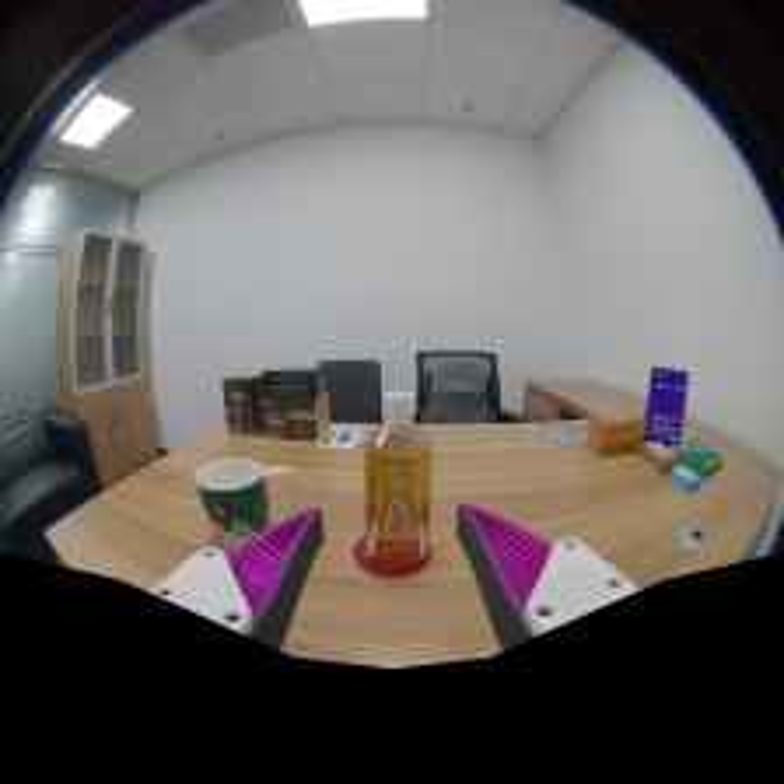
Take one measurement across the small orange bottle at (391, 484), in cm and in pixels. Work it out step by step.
Physical size ~ 5.8 cm
Opposite edges: (365, 484), (428, 484)
Size in pixels = 428 - 365 = 63 px
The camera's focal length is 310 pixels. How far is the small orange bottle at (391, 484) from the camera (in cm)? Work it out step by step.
Depth = focal length * physical size / size in pixels = 310 * 5.8 / 63 = 28.5 cm
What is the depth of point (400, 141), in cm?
151.5
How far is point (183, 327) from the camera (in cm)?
182.1
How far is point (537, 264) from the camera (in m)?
1.64
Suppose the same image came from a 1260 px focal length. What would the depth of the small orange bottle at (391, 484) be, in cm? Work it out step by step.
Depth = focal length * physical size / size in pixels = 1260 * 5.8 / 63 = 116.0 cm
